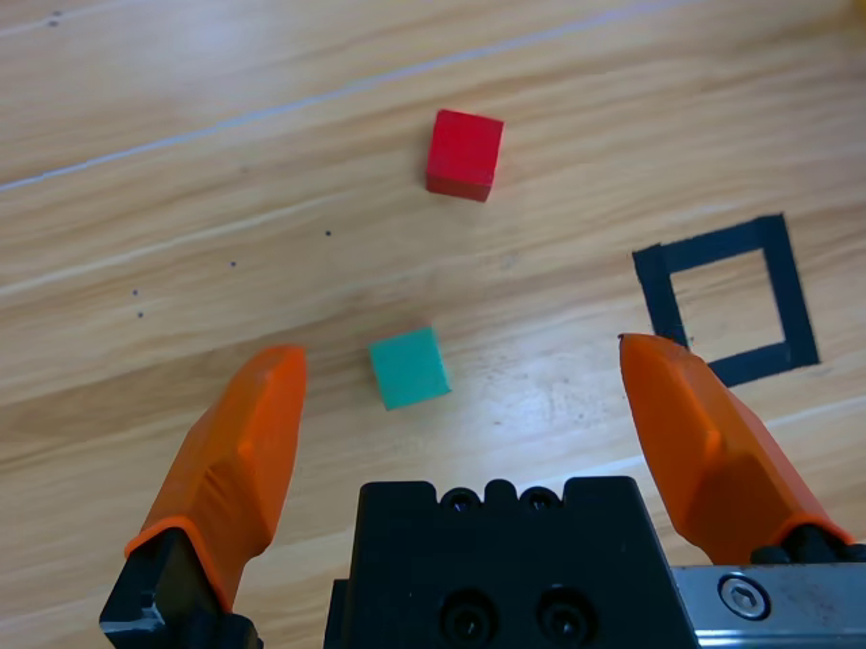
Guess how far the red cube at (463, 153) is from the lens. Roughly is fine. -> 31 centimetres.
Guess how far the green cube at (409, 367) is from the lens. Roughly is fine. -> 31 centimetres.
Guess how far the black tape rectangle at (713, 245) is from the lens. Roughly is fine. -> 35 centimetres.
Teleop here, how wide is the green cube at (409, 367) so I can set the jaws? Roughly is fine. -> 4 centimetres.
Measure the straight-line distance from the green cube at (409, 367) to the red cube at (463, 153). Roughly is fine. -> 13 centimetres.
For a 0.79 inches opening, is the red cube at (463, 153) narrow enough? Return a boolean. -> False
